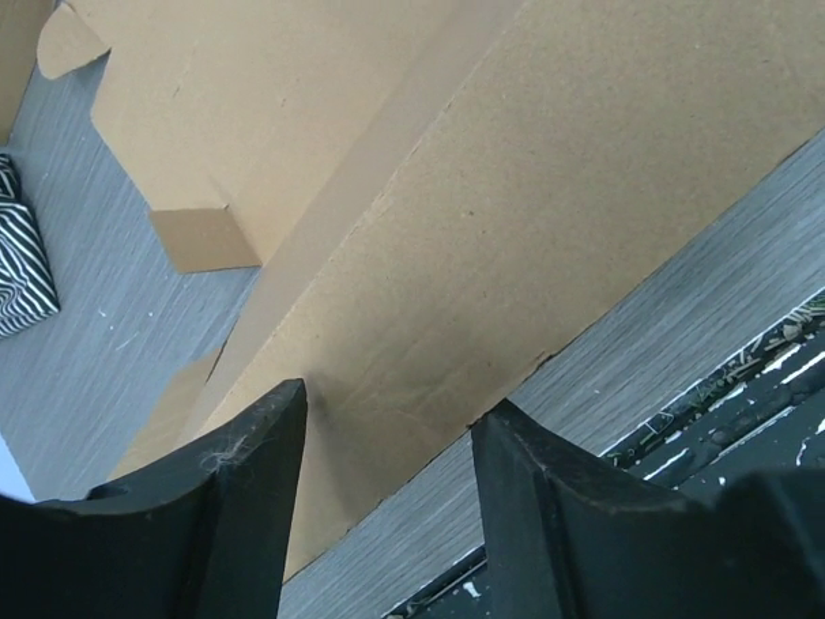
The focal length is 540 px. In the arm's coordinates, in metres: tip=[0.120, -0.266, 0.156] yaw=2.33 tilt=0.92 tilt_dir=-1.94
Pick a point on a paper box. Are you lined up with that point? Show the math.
Paper box: pixel (500, 204)
Where the gripper would land if lowered straight down: (382, 389)
Offset right in the picture ≈ 0.036 m
Offset up in the picture ≈ 0.047 m
Picture right, in the arm's axes = (cos(yaw), sin(yaw)) = (cos(2.33), sin(2.33)) = (-0.688, 0.725)
Picture up, in the arm's axes = (-sin(yaw), cos(yaw)) = (-0.725, -0.688)
Move = offset right × picture right + offset up × picture up = 0.036 × (-0.688, 0.725) + 0.047 × (-0.725, -0.688) = (-0.059, -0.006) m
Goal = tip + move = (0.120, -0.266) + (-0.059, -0.006) = (0.061, -0.272) m
Length of the move = √((-0.059)² + (-0.006)²) = 0.059 m
Lined up (within 0.02 m)? 0.059 ≥ 0.02, so no
